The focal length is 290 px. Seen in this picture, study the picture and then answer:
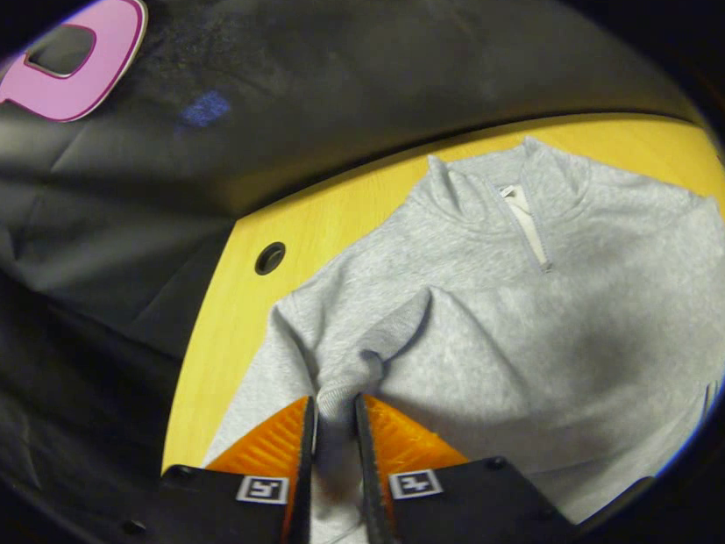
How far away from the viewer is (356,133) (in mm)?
322

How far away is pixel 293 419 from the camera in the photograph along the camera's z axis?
109 mm

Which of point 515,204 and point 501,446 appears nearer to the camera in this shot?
point 501,446

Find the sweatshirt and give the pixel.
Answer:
[512,327]

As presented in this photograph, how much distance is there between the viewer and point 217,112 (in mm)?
249

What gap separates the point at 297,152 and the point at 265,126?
6.2 centimetres

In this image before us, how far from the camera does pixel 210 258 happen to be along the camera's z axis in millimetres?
435

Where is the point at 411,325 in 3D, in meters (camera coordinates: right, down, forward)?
(0.033, 0.039, 0.179)

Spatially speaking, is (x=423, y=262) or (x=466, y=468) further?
(x=423, y=262)

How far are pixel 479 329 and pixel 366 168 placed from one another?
0.962 feet

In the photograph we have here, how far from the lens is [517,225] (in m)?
0.206

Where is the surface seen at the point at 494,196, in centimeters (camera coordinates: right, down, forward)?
(12.4, -7.9, 23.1)

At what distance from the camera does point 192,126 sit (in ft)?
0.815

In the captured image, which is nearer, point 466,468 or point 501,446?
point 466,468

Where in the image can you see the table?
[328, 213]

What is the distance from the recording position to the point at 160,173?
28.0 cm

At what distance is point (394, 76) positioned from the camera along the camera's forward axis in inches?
9.86

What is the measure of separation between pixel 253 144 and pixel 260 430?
0.347 meters

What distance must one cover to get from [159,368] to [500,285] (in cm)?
78.7
